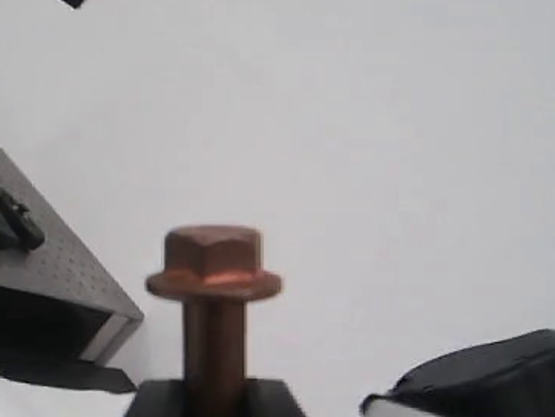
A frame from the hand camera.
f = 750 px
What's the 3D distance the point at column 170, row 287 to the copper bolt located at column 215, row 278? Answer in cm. 0.6
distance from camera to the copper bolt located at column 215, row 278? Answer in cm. 10.1
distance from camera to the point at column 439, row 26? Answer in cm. 84.7
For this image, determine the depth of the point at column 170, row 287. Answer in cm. 10.0
